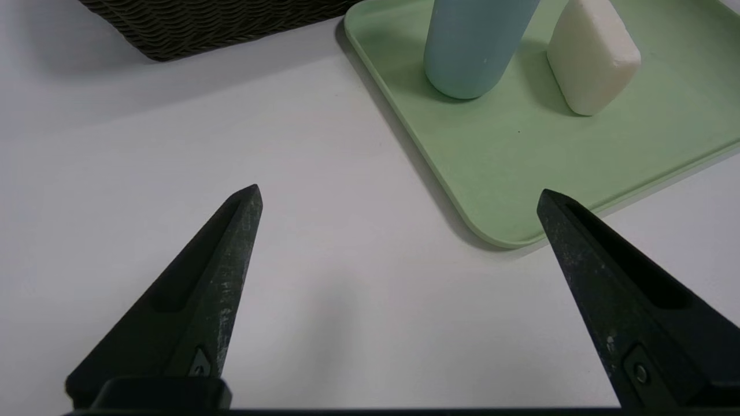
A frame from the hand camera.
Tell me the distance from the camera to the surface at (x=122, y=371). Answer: I'd say 0.061m.
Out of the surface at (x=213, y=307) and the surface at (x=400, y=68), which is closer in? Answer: That's the surface at (x=213, y=307).
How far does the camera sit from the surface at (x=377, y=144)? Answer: It's 0.287m away.
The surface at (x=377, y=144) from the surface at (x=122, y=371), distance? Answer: Somewhere around 0.243m.
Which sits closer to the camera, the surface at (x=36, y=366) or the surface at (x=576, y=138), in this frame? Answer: The surface at (x=36, y=366) is closest.
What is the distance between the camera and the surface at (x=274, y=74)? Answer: It's roughly 0.315m from the lens.
